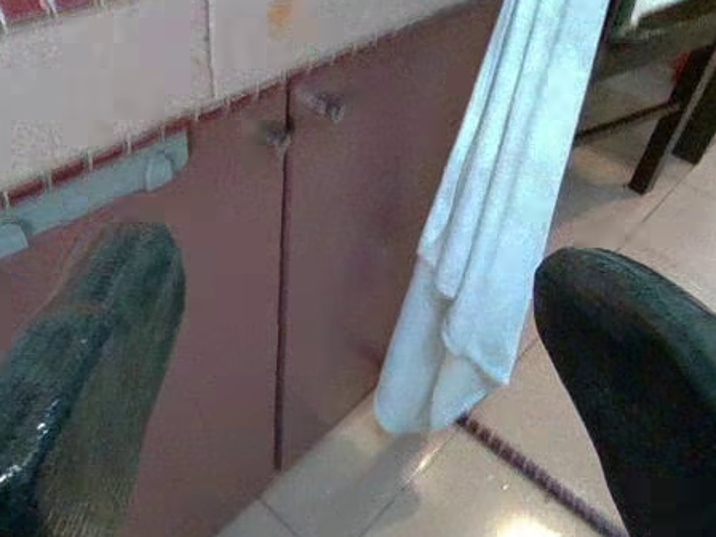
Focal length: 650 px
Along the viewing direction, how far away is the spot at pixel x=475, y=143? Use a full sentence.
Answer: Seen from the camera, the spot at pixel x=475, y=143 lies at a depth of 567 mm.
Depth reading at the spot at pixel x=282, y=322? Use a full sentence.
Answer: The distance from the camera to the spot at pixel x=282, y=322 is 635 mm.
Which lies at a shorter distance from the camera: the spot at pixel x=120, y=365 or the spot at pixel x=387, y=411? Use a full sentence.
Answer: From the camera's viewpoint, the closer of the spot at pixel x=120, y=365 and the spot at pixel x=387, y=411 is the spot at pixel x=120, y=365.
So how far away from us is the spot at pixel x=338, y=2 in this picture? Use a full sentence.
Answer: The camera sees the spot at pixel x=338, y=2 at a depth of 348 mm.
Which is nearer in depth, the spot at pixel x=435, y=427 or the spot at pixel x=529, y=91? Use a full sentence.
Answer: Depth-wise, of the spot at pixel x=435, y=427 and the spot at pixel x=529, y=91, the nearer is the spot at pixel x=529, y=91.
